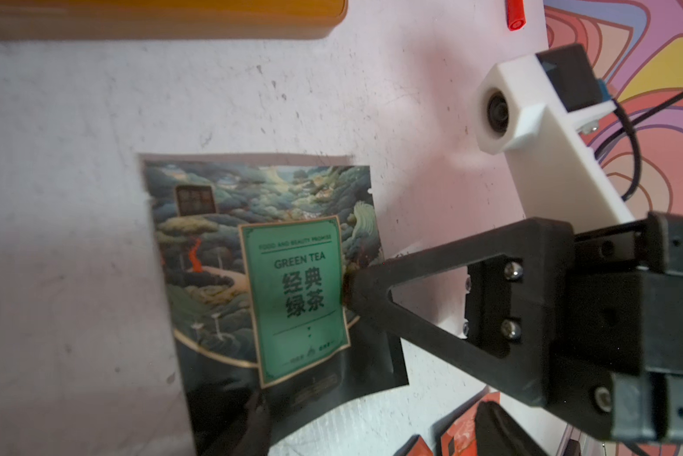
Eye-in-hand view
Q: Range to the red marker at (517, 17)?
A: That's 30.3 centimeters.
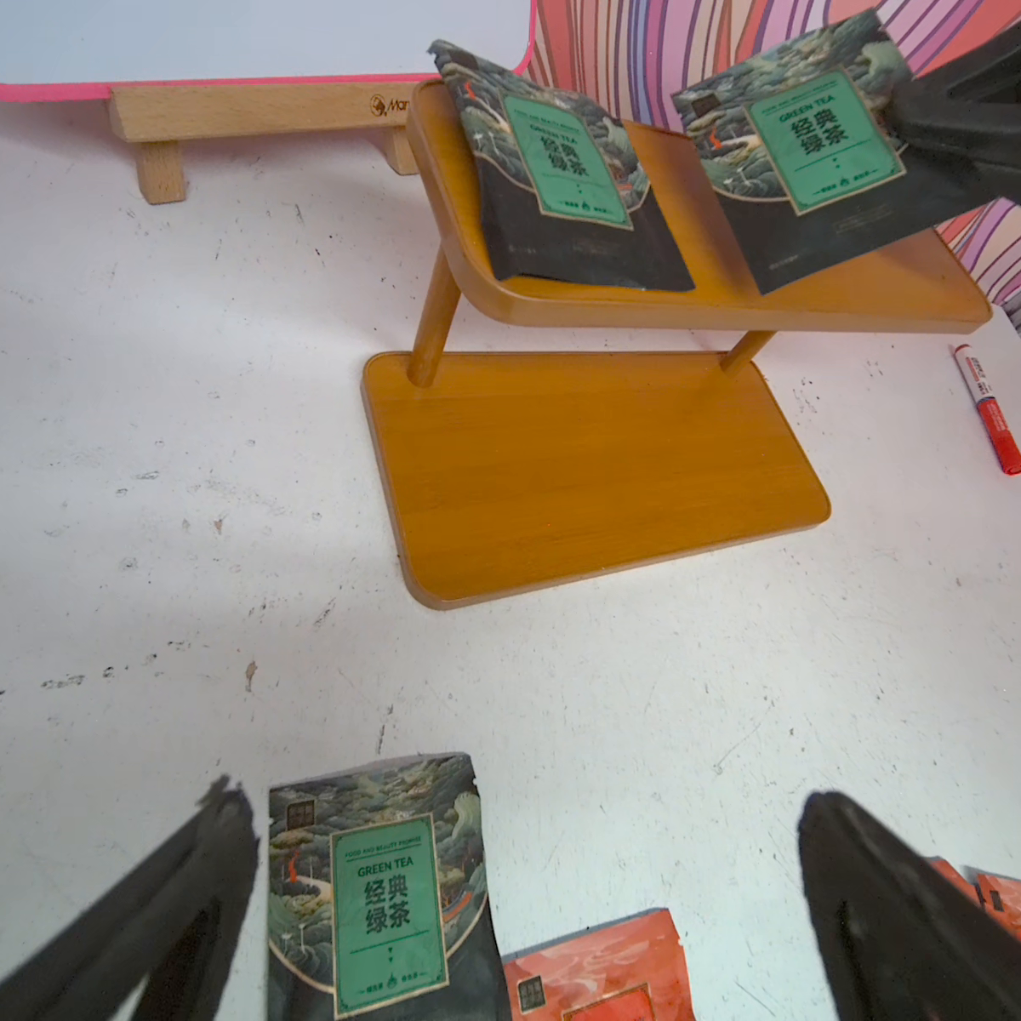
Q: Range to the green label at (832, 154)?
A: That's 19.9 centimeters.
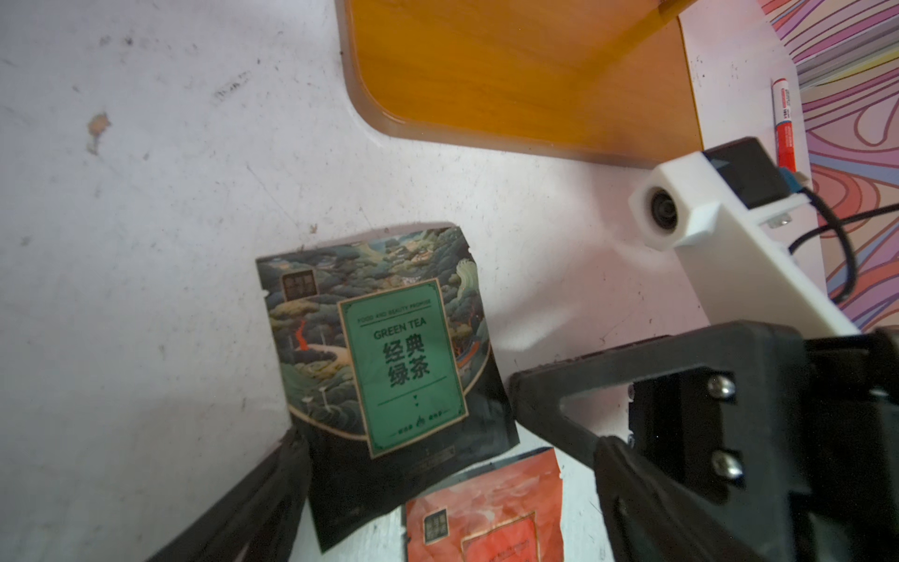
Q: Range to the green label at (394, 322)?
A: That's 11.2 centimeters.
